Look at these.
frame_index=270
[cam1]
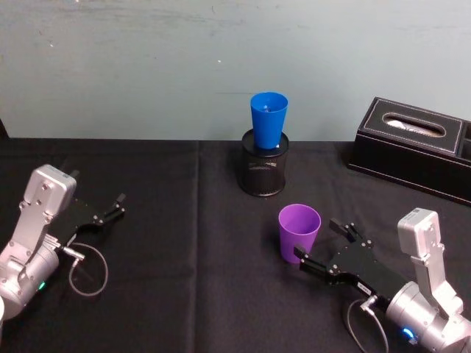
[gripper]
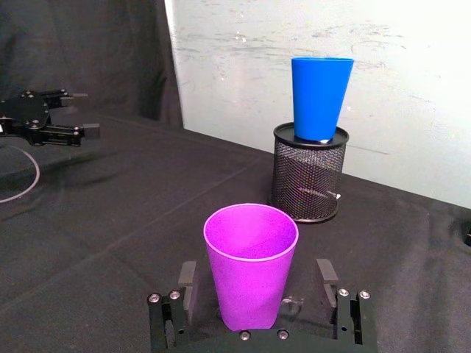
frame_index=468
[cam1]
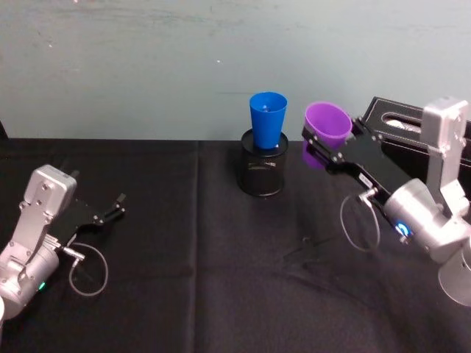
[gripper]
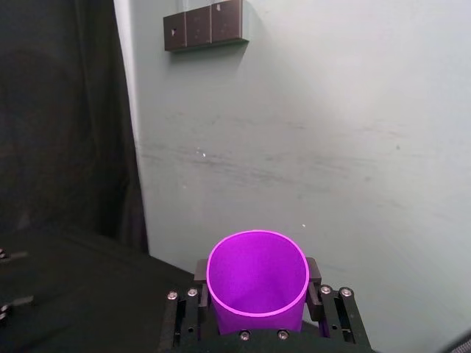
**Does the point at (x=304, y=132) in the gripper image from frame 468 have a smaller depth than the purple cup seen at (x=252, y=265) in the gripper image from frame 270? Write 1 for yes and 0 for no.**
0

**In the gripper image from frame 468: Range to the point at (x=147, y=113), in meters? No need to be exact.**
about 0.98 m

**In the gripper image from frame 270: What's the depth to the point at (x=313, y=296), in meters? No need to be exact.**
about 0.25 m

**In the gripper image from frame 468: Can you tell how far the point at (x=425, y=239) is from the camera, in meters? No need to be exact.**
about 0.56 m

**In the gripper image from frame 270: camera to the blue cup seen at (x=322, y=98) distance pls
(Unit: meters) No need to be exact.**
about 0.29 m

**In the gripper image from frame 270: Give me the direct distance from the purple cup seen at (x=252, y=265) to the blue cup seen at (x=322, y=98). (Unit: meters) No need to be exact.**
about 0.19 m

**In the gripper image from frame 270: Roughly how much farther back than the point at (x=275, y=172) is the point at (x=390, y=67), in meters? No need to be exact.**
about 0.25 m

